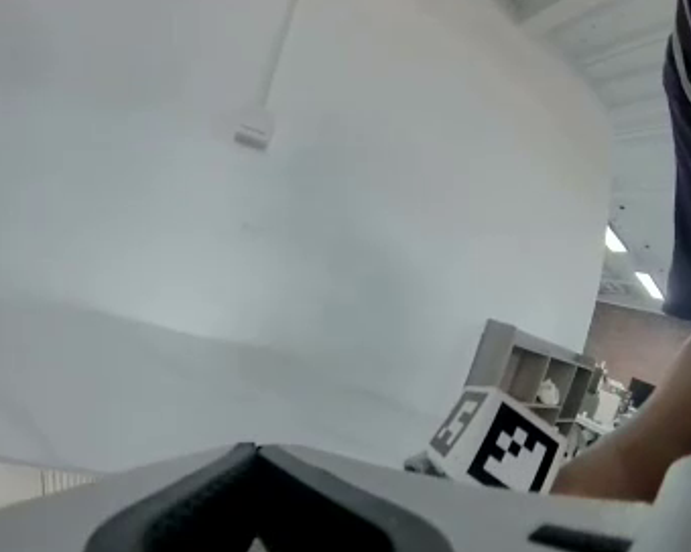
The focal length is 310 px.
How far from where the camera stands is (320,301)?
0.882 metres

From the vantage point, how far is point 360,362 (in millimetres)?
957

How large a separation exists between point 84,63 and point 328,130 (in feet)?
2.340

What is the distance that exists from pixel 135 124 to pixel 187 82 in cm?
18.4

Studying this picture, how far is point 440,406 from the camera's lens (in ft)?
3.719

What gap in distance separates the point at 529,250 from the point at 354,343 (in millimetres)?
895

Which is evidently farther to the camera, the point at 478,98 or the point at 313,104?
the point at 478,98

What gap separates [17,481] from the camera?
7.50 inches

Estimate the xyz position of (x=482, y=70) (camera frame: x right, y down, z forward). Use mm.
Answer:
(578, -803, 1121)

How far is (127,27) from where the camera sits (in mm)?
581

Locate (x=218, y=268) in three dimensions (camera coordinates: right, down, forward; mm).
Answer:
(-326, -22, 749)

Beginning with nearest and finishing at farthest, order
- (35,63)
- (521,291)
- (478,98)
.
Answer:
(35,63) → (478,98) → (521,291)

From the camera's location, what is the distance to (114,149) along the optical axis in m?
0.608

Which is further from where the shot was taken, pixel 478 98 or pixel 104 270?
pixel 478 98

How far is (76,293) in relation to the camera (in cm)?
58.3

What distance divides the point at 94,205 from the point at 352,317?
0.788m

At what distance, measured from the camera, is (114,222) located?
2.042 feet

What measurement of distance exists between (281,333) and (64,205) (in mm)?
689

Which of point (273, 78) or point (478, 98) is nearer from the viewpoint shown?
point (273, 78)

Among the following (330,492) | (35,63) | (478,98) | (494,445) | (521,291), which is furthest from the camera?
(521,291)

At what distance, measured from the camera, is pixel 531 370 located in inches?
49.84

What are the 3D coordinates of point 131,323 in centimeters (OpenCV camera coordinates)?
(-55.0, 12.1, 65.9)

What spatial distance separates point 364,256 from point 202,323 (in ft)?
1.667
